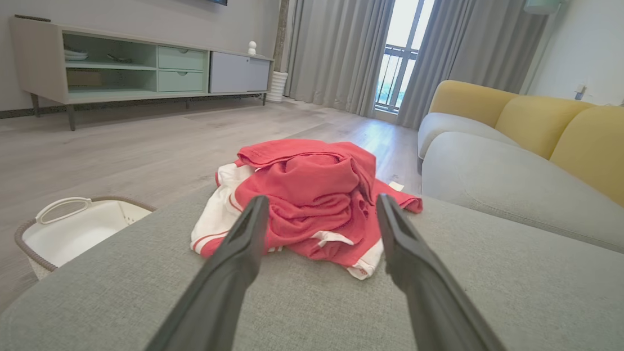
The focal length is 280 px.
Of point (x=560, y=309) and point (x=333, y=349), which sits deeper in the scene?
=> point (x=560, y=309)
Of point (x=200, y=23) and point (x=278, y=0), which sits deeper in the scene?
=> point (x=278, y=0)
Of point (x=355, y=155) and point (x=176, y=34), which sits deeper in the scene?
=> point (x=176, y=34)
